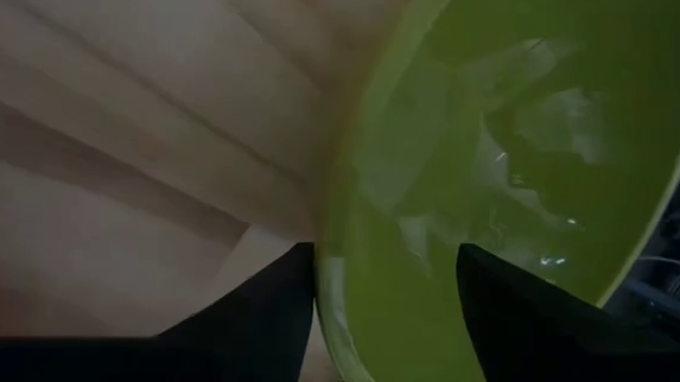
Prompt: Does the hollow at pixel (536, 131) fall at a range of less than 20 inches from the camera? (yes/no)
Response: Yes.

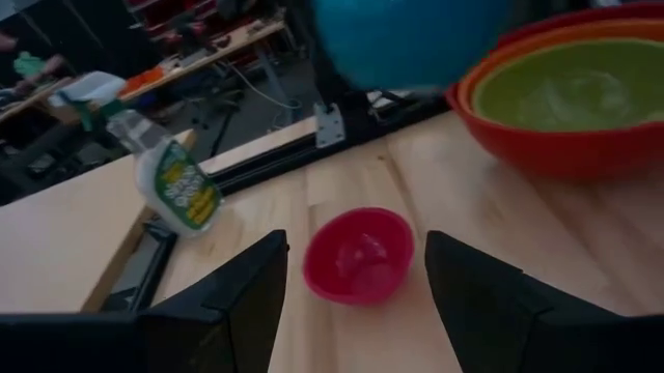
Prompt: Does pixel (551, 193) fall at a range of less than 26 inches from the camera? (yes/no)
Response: Yes.

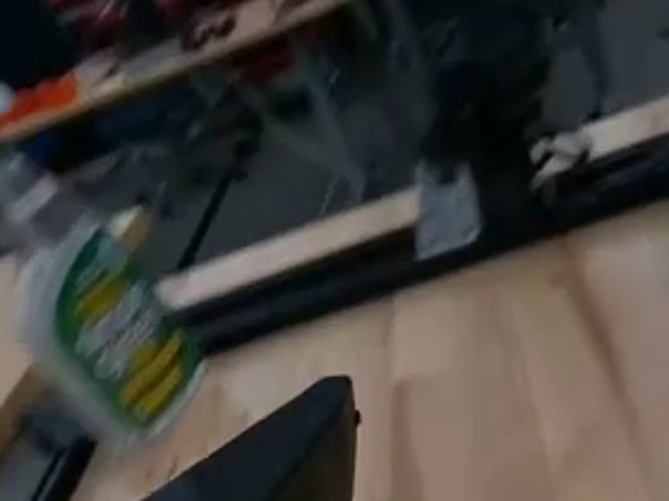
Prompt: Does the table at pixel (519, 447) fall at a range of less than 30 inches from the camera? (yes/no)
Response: Yes.

